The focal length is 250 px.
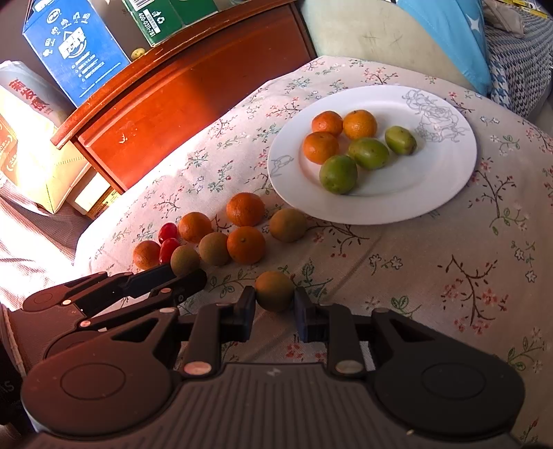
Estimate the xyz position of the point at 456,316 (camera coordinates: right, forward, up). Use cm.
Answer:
(11.1, 12.1, -5.1)

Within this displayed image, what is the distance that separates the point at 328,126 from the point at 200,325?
0.214m

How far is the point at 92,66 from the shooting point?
306 millimetres

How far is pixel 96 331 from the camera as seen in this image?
110 mm

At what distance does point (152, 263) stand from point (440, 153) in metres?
0.288

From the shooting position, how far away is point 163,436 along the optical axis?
0.109ft

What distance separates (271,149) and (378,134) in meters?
0.111

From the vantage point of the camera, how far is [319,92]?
0.326 m

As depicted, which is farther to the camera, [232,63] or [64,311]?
[232,63]

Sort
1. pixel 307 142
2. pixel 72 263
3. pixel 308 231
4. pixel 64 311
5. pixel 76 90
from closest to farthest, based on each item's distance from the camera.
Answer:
pixel 64 311 < pixel 308 231 < pixel 307 142 < pixel 76 90 < pixel 72 263

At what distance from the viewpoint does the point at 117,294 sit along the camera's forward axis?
0.576 ft

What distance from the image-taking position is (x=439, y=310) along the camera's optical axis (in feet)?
0.420

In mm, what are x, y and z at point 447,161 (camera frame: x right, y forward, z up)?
(143, 169, 57)

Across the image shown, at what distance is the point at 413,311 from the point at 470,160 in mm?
128

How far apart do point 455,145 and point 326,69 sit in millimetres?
281

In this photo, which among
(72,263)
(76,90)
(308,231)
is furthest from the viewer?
(72,263)

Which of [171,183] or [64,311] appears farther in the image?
[171,183]

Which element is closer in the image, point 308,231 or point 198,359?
point 198,359

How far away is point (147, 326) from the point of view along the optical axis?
79 millimetres

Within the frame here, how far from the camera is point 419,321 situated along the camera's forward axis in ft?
0.428

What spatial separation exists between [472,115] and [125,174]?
0.508 meters

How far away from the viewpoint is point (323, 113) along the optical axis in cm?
23.4

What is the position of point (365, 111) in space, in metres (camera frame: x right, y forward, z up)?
(0.088, 0.212, 0.114)
